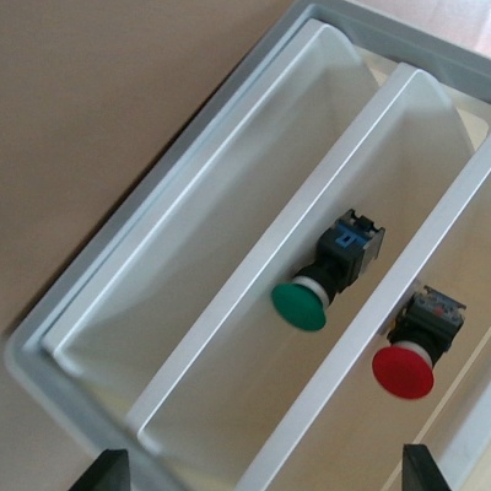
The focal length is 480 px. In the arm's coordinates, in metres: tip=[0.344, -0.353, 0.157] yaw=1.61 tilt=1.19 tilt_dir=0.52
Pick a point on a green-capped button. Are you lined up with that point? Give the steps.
Green-capped button: at (298, 305)
Spot straight below the gripper: (0, 218)
Error right in the image ≈ 0.085 m
Error up in the image ≈ -0.085 m
Image right, in the arm's axes = (cos(yaw), sin(yaw)) = (cos(1.61), sin(1.61)) = (-0.039, 0.999)
Image up, in the arm's axes = (-sin(yaw), cos(yaw)) = (-0.999, -0.039)
Move = error right × image right + error up × image up = 0.085 × (-0.039, 0.999) + (-0.085) × (-0.999, -0.039) = (0.082, 0.088) m
Goal = tip + move = (0.344, -0.353) + (0.082, 0.088) = (0.426, -0.265) m
Length of the move = √(0.082² + 0.088²) = 0.120 m
Lined up (within 0.02 m)? 0.120 ≥ 0.02, so no
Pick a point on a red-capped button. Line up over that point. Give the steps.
Red-capped button: at (405, 375)
Spot straight below the gripper: (0, 218)
Error right in the image ≈ 0.096 m
Error up in the image ≈ -0.105 m
Image right, in the arm's axes = (cos(yaw), sin(yaw)) = (cos(1.61), sin(1.61)) = (-0.039, 0.999)
Image up, in the arm's axes = (-sin(yaw), cos(yaw)) = (-0.999, -0.039)
Move = error right × image right + error up × image up = 0.096 × (-0.039, 0.999) + (-0.105) × (-0.999, -0.039) = (0.101, 0.100) m
Goal = tip + move = (0.344, -0.353) + (0.101, 0.100) = (0.445, -0.253) m
Length of the move = √(0.101² + 0.100²) = 0.142 m
Already lined up (within 0.02 m)? 0.142 ≥ 0.02, so no
